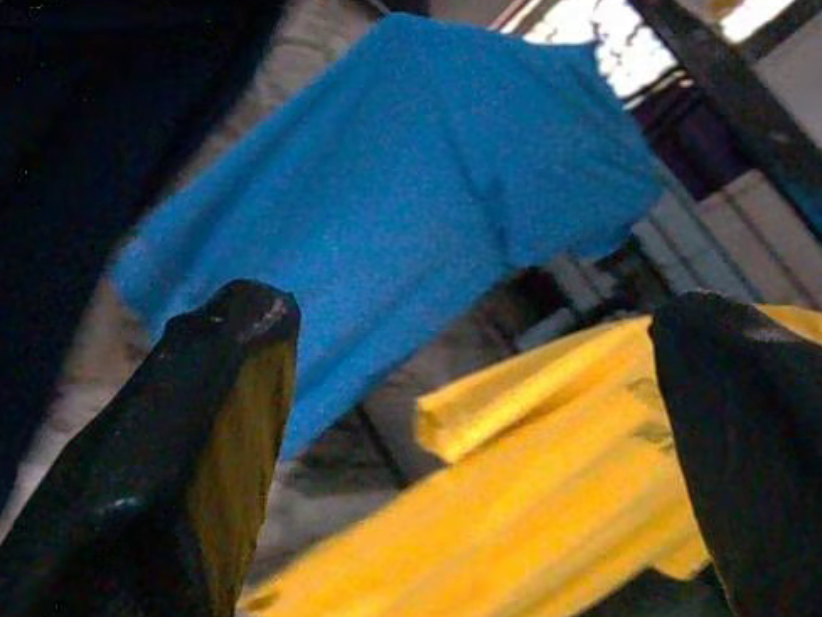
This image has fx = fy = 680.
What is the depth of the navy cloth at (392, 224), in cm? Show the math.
Actual span ≈ 33.8 cm
Opposite edges: (305, 89), (452, 317)
Apparent span = √((452 - 305)² + (317 - 89)²) = 271 px
Depth = focal length × actual span / apparent span = 680 × 33.8 / 271 = 84.8 cm
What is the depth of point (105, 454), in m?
0.063
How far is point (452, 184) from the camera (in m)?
0.807
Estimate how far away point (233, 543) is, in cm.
7.2
